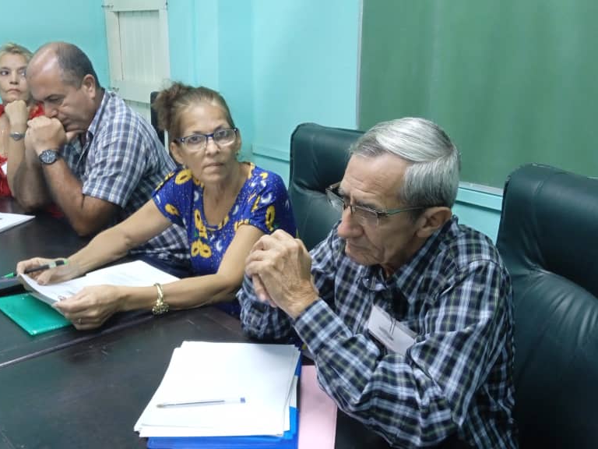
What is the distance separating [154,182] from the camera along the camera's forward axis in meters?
2.08

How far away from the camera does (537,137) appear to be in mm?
1785

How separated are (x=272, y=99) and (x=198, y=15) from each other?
0.65m

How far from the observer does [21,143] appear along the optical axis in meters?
2.35

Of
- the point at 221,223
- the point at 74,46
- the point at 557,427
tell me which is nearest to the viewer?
the point at 557,427

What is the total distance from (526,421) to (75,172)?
183 centimetres

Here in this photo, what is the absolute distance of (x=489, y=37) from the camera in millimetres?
1849

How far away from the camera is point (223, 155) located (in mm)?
1552

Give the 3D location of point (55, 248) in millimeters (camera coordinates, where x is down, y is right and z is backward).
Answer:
(77, -787, -1748)

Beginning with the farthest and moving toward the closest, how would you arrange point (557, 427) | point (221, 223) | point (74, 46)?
point (74, 46), point (221, 223), point (557, 427)

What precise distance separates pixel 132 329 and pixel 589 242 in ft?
3.13

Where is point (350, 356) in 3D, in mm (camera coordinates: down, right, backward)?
(217, 85, -888)

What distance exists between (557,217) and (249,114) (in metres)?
2.25

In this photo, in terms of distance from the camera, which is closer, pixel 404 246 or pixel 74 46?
pixel 404 246

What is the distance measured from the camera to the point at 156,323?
1.26 m

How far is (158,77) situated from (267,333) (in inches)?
114

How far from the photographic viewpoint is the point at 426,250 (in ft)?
3.30

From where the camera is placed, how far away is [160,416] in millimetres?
873

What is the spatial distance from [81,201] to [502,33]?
156 centimetres

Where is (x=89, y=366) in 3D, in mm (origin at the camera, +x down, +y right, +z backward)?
(281, -414, -1067)

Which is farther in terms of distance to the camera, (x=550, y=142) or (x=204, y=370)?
(x=550, y=142)

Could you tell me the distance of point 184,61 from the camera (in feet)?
10.5

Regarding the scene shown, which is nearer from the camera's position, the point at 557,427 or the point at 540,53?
the point at 557,427
